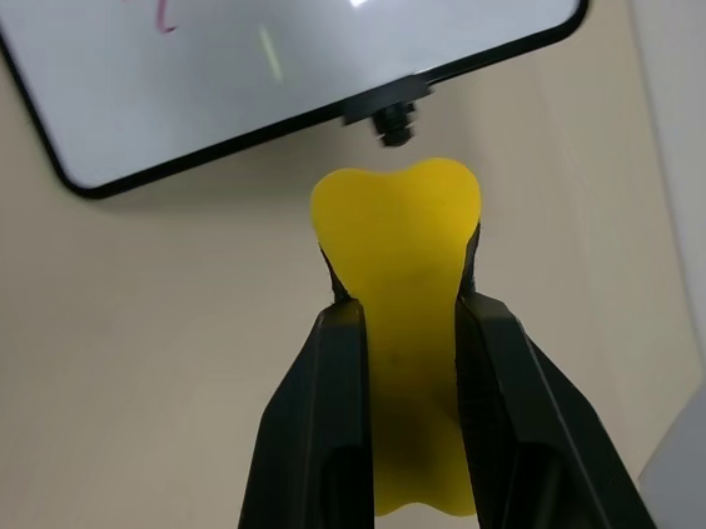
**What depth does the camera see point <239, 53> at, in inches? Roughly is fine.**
7 inches

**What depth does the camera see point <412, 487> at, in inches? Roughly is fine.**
4 inches

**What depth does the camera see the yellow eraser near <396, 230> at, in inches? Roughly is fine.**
4 inches

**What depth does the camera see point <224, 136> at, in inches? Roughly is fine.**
7 inches

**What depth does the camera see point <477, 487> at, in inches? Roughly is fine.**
3 inches

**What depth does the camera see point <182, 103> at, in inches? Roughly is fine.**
7 inches

